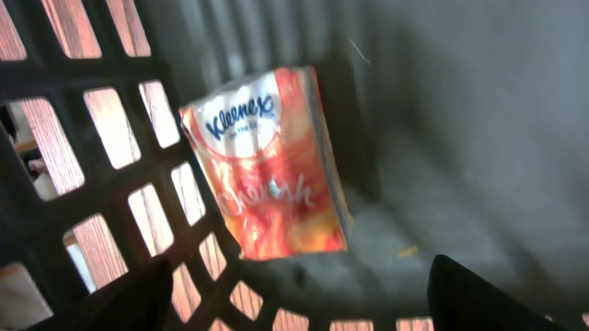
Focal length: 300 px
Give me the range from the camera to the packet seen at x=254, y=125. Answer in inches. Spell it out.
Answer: four inches
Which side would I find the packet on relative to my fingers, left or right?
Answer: left
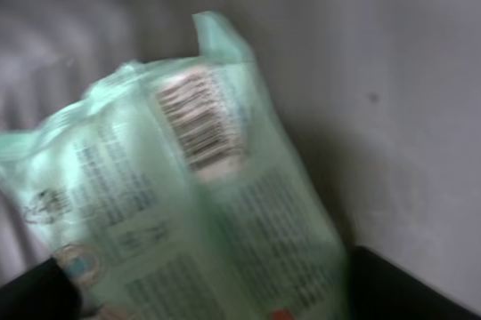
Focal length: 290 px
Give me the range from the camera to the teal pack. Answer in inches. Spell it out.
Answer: three inches
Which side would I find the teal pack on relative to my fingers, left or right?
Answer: left
